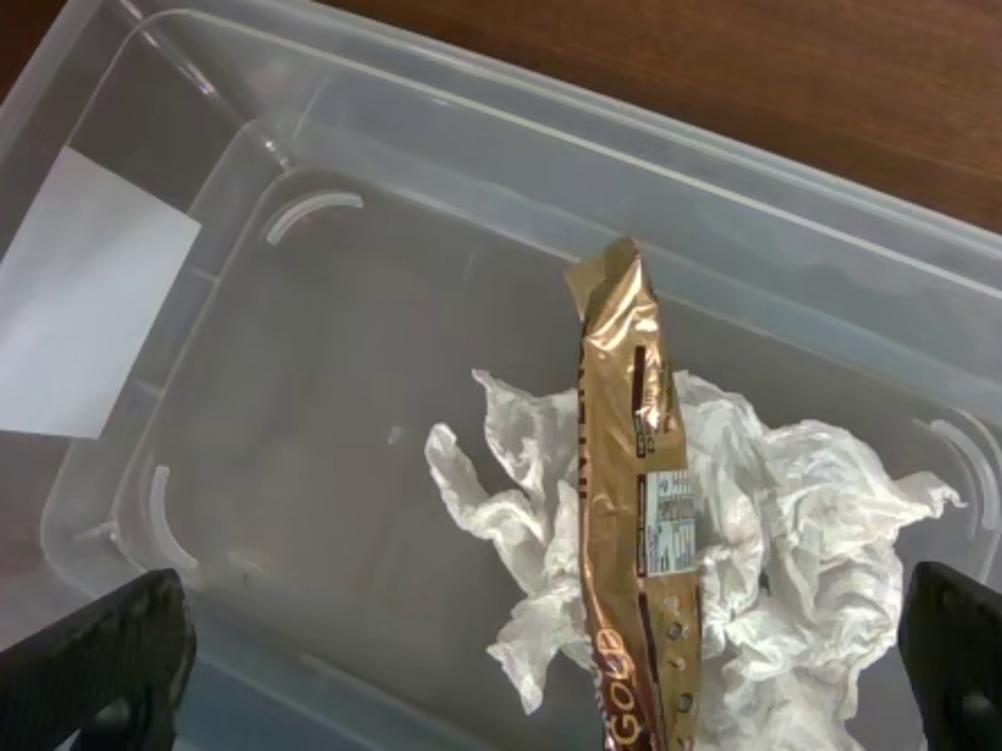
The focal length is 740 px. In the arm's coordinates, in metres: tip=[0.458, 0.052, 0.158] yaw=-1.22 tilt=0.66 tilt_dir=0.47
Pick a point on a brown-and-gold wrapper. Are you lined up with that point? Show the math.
Brown-and-gold wrapper: at (637, 501)
Where the gripper would land, going straight down: (584, 547)
Offset right in the image ≈ 0.014 m
Offset up in the image ≈ 0.013 m
Image right, in the arm's axes = (cos(yaw), sin(yaw)) = (cos(-1.22), sin(-1.22)) = (0.344, -0.939)
Image up, in the arm's axes = (-sin(yaw), cos(yaw)) = (0.939, 0.344)
Move = offset right * image right + offset up * image up = 0.014 * (0.344, -0.939) + 0.013 * (0.939, 0.344) = (0.017, -0.009) m
Goal = tip + move = (0.458, 0.052) + (0.017, -0.009) = (0.475, 0.043) m
Distance to move = sqrt(0.017^2 + (-0.009)^2) = 0.019 m
Lined up (within 0.02 m)? 0.019 < 0.02, so yes
